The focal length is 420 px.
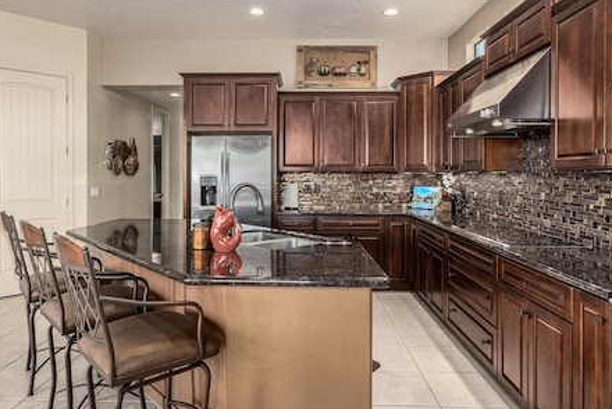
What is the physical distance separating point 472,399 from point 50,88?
4907 mm

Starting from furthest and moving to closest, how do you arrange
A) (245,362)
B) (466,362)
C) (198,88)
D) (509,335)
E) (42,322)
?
1. (198,88)
2. (42,322)
3. (466,362)
4. (509,335)
5. (245,362)

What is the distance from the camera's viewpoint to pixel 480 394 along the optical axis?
265 centimetres

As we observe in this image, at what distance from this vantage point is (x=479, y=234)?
118 inches

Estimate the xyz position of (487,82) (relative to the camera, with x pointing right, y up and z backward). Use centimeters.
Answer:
(136, 92, -312)

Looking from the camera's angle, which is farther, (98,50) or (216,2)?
(98,50)

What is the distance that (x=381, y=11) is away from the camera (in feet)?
13.8

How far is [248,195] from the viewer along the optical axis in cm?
478

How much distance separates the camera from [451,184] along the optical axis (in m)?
4.98

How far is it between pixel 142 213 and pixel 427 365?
478 cm

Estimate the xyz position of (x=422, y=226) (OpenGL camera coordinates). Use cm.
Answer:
(115, -20, -423)

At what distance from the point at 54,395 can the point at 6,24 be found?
3826 millimetres

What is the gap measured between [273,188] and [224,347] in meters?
3.02

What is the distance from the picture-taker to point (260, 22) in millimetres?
4497

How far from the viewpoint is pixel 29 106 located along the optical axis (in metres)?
4.39

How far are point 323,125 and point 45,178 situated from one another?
3.17 meters

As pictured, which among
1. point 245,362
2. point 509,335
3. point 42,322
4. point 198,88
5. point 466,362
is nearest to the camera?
point 245,362

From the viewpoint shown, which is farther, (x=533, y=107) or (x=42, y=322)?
(x=42, y=322)

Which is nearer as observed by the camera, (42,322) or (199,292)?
(199,292)

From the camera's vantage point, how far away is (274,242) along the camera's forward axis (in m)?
2.63

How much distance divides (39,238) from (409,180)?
4.14m

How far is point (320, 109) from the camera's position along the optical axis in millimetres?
4903

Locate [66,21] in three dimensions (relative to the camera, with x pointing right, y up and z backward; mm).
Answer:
(-2623, 2002, -4392)
